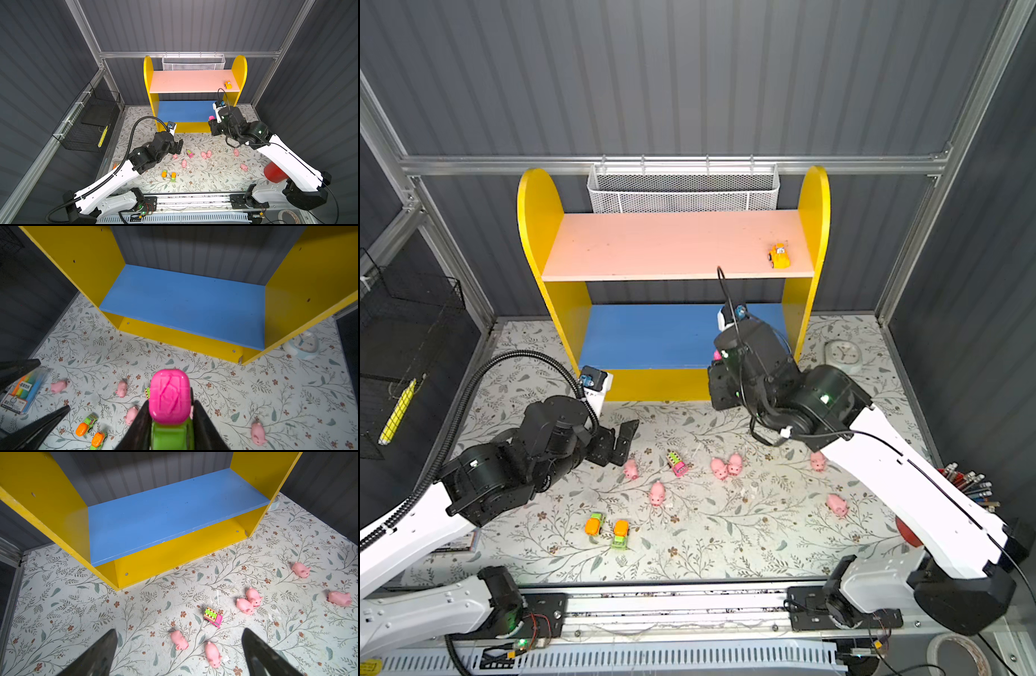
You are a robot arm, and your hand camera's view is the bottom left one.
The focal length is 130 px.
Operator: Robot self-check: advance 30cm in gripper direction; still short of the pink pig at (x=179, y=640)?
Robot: no
